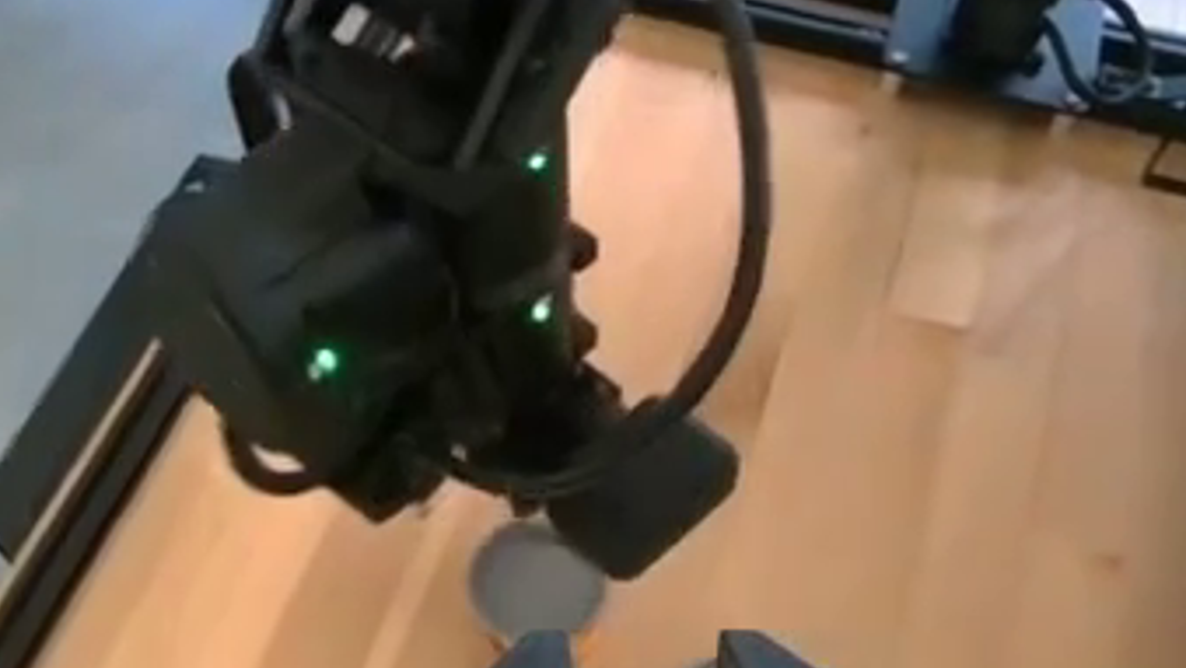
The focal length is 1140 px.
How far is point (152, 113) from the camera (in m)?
1.898
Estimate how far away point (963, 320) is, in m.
0.633
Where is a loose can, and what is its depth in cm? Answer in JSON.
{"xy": [530, 578], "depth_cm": 55.2}
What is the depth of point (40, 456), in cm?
102.9
